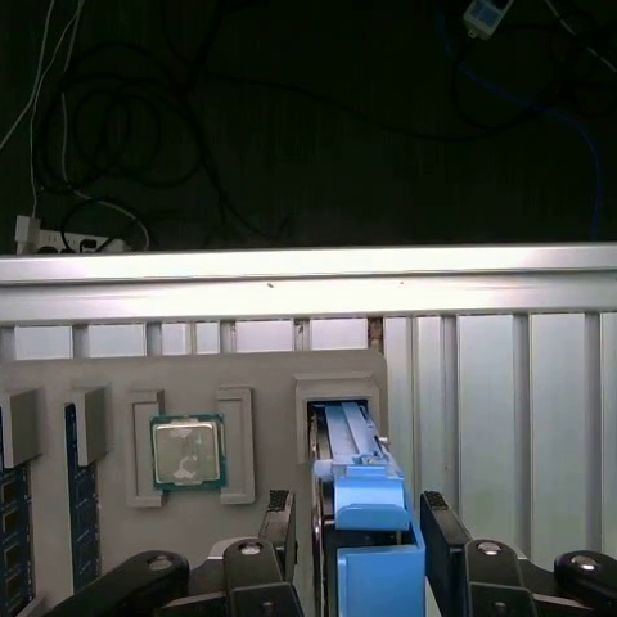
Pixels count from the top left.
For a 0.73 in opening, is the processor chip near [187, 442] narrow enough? No
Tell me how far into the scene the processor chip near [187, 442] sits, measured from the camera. Estimated at 10.0 in.
